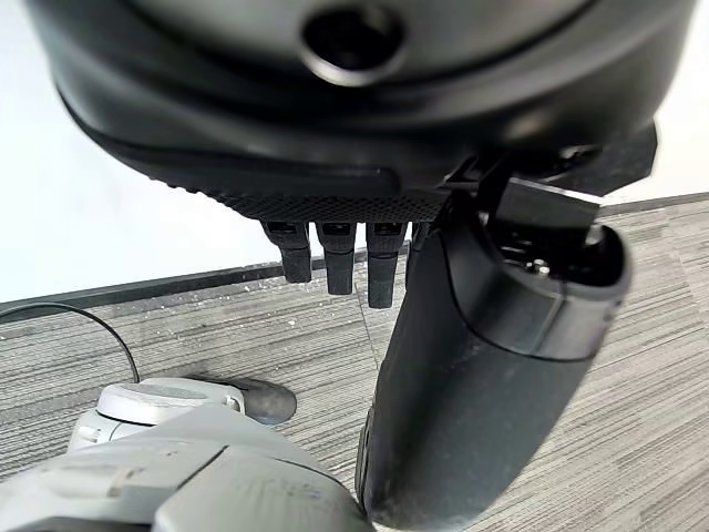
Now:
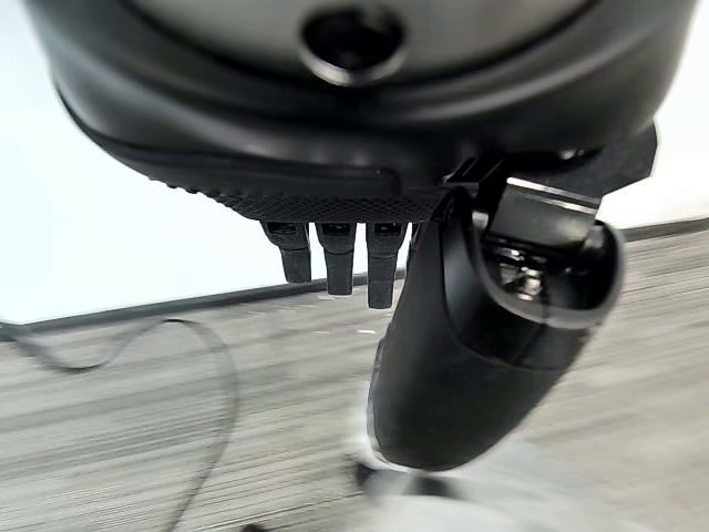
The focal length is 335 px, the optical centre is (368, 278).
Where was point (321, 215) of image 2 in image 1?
on the gripper
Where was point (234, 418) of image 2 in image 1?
hidden
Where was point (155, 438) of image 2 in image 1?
hidden
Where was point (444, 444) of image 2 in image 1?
on the gripper
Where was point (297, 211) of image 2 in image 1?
on the gripper
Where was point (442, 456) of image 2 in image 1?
on the gripper
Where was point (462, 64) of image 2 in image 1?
on the gripper
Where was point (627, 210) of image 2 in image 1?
hidden
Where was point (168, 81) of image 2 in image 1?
on the gripper
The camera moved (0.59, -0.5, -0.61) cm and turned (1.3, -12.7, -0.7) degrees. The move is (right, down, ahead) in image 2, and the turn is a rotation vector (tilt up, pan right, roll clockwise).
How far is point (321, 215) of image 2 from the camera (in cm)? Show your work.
In image 1: it moves with the camera, so can't triangulate
Estimated depth ≈ 8.9 cm
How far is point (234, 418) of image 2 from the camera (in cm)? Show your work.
In image 1: hidden, so can't triangulate
Estimated depth ≈ 53.6 cm
